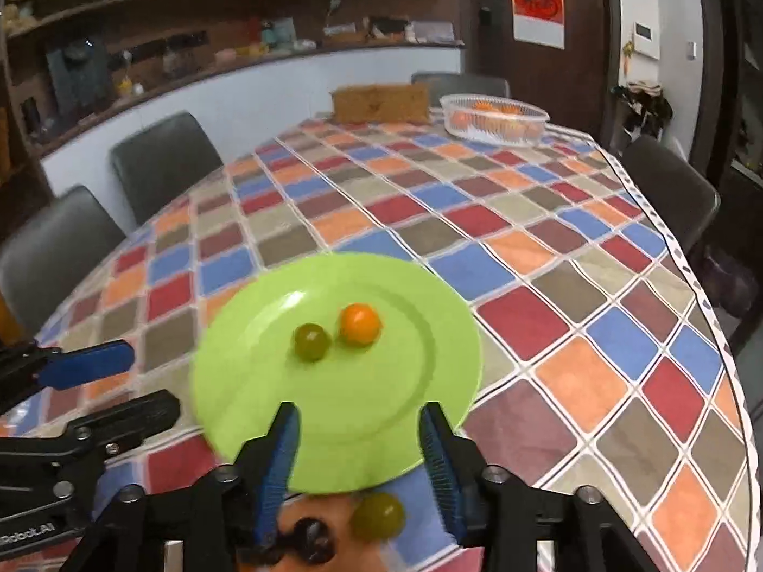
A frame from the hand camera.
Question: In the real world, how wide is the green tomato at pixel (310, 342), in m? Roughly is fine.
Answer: 0.03 m

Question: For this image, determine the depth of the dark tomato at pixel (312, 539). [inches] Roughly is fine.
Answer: 6 in

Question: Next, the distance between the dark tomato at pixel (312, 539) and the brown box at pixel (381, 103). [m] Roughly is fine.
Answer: 0.89 m

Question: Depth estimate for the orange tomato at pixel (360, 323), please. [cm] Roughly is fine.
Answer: 25 cm

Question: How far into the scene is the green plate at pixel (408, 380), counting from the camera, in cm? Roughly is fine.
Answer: 23 cm

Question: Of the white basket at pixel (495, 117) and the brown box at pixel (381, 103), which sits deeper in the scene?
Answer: the brown box

